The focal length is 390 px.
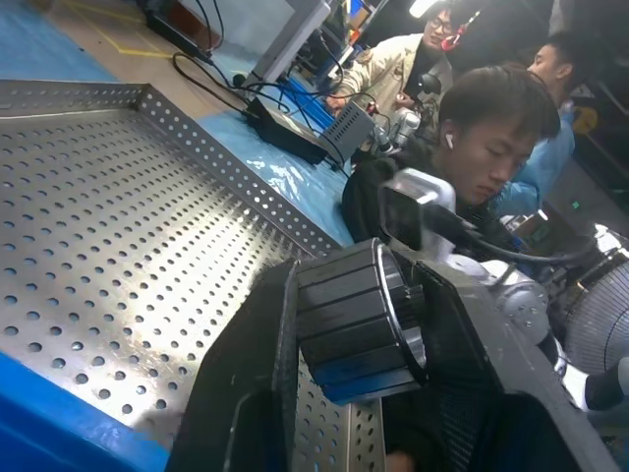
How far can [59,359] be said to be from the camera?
8.32 inches

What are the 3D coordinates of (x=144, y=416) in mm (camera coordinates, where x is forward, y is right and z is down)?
(218, -94, 101)

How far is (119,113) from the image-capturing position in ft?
1.567

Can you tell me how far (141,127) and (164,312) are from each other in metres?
0.302

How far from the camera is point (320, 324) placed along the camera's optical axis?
0.290 feet

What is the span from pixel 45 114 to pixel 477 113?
0.686 meters

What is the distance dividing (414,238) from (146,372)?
0.189 m

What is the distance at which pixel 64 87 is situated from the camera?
0.371 metres

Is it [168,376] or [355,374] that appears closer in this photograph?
[355,374]

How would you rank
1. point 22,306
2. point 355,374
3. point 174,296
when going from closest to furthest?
point 355,374 < point 22,306 < point 174,296

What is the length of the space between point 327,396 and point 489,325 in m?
0.045

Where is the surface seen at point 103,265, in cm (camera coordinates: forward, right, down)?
(28.0, -15.1, 2.0)

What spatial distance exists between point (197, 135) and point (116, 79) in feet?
0.467

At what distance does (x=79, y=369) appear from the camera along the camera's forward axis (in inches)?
8.39

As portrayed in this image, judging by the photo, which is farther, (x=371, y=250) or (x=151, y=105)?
(x=151, y=105)

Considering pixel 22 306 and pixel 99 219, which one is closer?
pixel 22 306

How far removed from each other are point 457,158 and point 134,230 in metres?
0.643

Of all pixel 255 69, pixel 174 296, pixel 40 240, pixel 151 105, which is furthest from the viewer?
pixel 255 69

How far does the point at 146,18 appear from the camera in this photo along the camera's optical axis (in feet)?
2.758

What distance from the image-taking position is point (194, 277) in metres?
0.338

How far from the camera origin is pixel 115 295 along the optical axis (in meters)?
0.267

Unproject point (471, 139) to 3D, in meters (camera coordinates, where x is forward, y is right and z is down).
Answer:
(0.743, 0.311, -0.194)

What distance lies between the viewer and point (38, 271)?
24.1 centimetres
